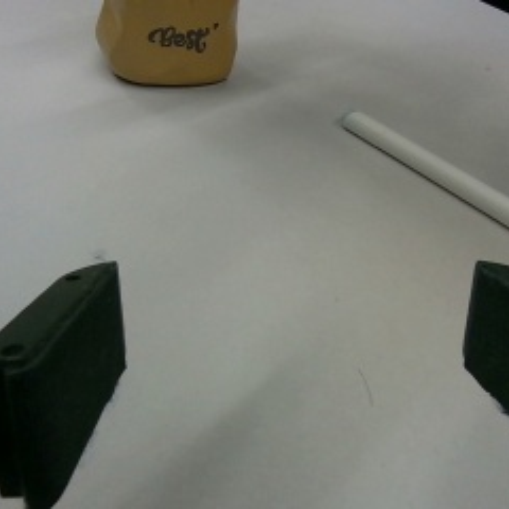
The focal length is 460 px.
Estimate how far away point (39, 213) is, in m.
0.196
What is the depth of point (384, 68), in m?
0.349
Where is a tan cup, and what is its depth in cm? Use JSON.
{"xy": [166, 39], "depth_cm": 25.3}
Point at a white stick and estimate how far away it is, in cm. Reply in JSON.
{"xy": [484, 198], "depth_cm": 24.1}
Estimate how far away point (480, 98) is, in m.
0.341
